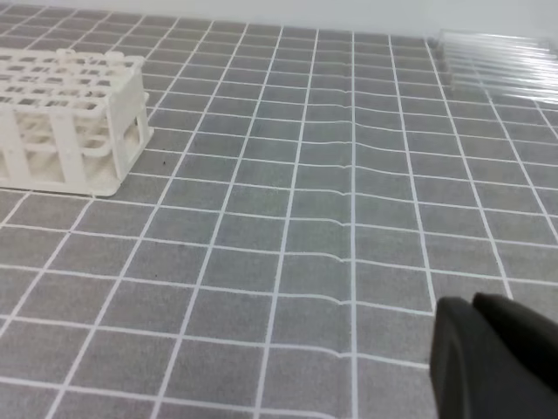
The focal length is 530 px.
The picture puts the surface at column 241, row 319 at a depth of 29.6 centimetres.
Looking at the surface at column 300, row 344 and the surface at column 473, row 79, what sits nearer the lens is the surface at column 300, row 344.
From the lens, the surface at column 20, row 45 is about 61.3 centimetres away.
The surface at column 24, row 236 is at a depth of 34.7 centimetres.
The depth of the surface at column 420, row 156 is 44.7 centimetres.
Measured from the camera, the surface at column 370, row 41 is 67.1 centimetres away.
